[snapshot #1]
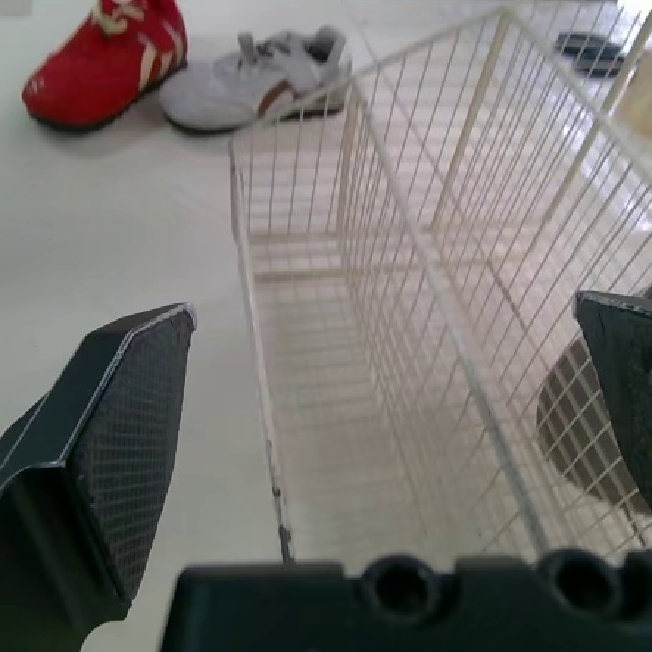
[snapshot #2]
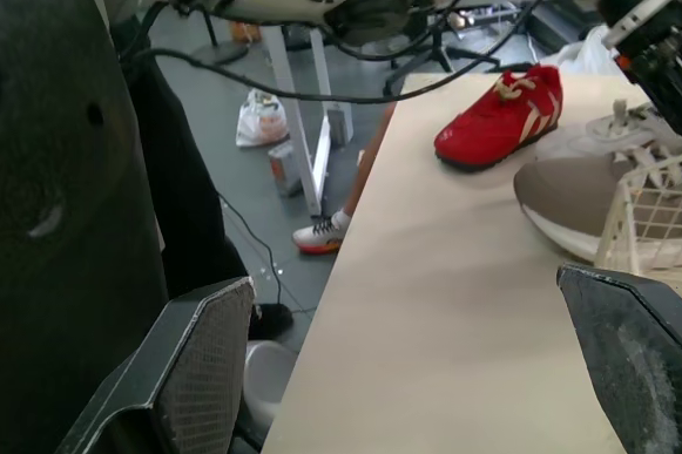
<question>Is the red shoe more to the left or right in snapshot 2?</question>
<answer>right</answer>
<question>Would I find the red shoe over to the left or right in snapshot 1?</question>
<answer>left</answer>
